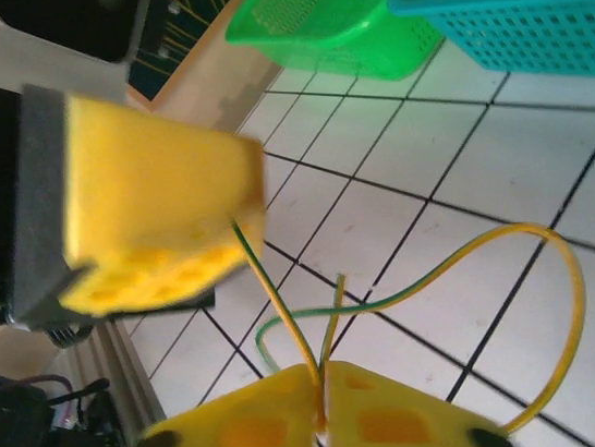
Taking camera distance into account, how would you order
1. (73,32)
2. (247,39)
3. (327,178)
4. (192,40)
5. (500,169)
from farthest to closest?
1. (192,40)
2. (247,39)
3. (327,178)
4. (500,169)
5. (73,32)

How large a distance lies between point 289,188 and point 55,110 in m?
0.41

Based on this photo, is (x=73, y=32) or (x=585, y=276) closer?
(x=73, y=32)

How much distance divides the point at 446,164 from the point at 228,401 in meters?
0.33

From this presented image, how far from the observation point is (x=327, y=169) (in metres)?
0.47

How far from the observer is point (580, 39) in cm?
26.4

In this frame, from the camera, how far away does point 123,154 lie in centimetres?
8.5

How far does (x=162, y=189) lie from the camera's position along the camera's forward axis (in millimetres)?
86

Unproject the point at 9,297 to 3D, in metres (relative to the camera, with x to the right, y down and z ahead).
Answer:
(-0.078, 0.020, 0.117)

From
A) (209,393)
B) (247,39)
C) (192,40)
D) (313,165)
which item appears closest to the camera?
(209,393)

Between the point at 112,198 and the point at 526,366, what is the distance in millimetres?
242

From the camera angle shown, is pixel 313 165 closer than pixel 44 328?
No

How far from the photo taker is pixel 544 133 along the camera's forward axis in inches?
12.15

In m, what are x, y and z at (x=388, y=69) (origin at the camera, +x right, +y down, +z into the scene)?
(0.095, -0.160, 0.444)

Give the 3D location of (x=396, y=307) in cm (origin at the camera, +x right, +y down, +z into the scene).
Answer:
(7.3, 6.3, 31.7)

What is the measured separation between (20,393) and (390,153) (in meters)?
0.41

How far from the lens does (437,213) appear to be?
1.104 ft

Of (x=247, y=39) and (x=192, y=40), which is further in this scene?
(x=192, y=40)

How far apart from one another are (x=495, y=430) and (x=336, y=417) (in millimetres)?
24

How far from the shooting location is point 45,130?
9.5 cm

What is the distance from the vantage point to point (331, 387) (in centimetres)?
7.6

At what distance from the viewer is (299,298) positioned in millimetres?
391

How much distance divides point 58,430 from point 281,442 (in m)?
0.45
